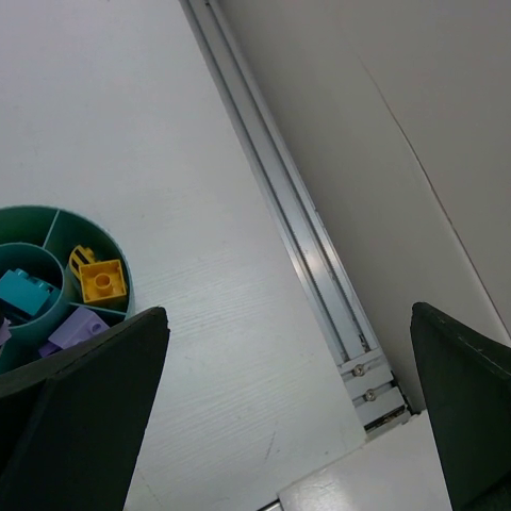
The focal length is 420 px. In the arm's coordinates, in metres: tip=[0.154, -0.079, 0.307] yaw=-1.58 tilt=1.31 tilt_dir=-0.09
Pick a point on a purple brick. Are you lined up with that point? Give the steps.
Purple brick: at (84, 324)
Where the gripper would land if lowered vertically: (211, 399)
Offset right in the picture ≈ -0.102 m
Offset up in the picture ≈ 0.038 m
Picture right, in the arm's axes = (cos(yaw), sin(yaw)) = (cos(-1.58), sin(-1.58)) = (-0.009, -1.000)
Picture up, in the arm's axes = (-sin(yaw), cos(yaw)) = (1.000, -0.009)
Move = offset right × picture right + offset up × picture up = -0.102 × (-0.009, -1.000) + 0.038 × (1.000, -0.009) = (0.039, 0.102) m
Target = tip + move = (0.154, -0.079) + (0.039, 0.102) = (0.193, 0.023) m
Length of the move = √(0.039² + 0.102²) = 0.109 m
Lined up (within 0.02 m)? 0.109 ≥ 0.02, so no
